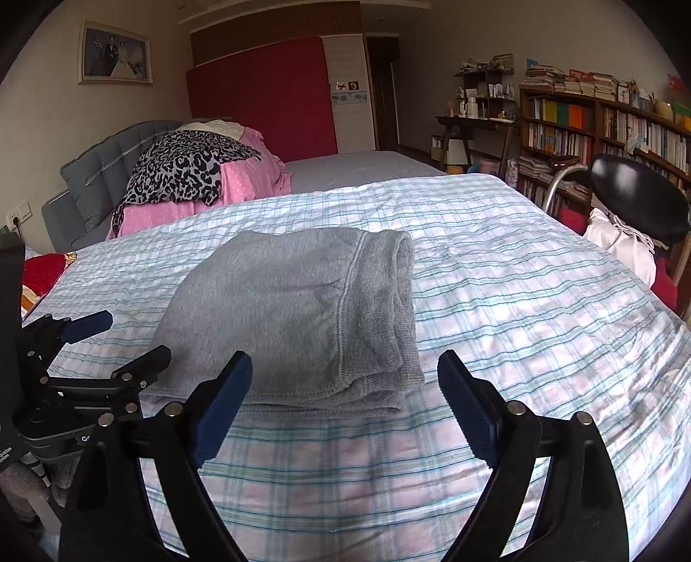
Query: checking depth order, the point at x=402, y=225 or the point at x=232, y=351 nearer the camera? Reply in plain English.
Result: Looking at the point at x=402, y=225 and the point at x=232, y=351, the camera sits closer to the point at x=232, y=351.
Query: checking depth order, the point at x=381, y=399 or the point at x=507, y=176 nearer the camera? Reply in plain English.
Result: Looking at the point at x=381, y=399 and the point at x=507, y=176, the camera sits closer to the point at x=381, y=399.
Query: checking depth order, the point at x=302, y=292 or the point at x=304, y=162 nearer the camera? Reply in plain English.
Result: Looking at the point at x=302, y=292 and the point at x=304, y=162, the camera sits closer to the point at x=302, y=292.
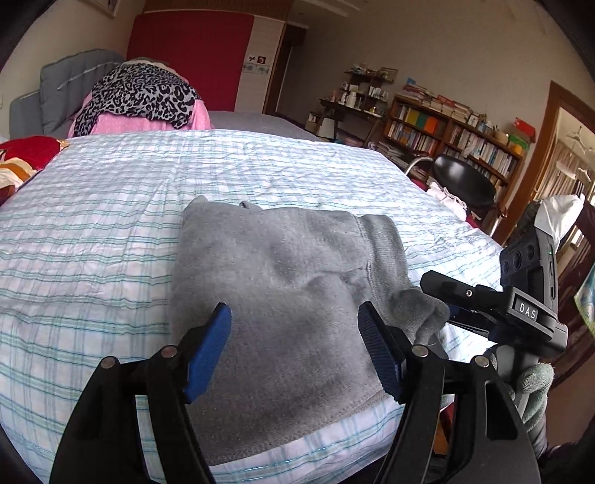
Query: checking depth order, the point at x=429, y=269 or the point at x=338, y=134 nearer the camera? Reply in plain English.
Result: Looking at the point at x=429, y=269 and the point at x=338, y=134, the camera sits closer to the point at x=429, y=269.
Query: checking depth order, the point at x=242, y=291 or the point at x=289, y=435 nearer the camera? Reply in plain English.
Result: Looking at the point at x=242, y=291 and the point at x=289, y=435, the camera sits closer to the point at x=289, y=435.
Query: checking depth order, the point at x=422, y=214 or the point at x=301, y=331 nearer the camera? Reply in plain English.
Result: Looking at the point at x=422, y=214 and the point at x=301, y=331, the camera sits closer to the point at x=301, y=331.
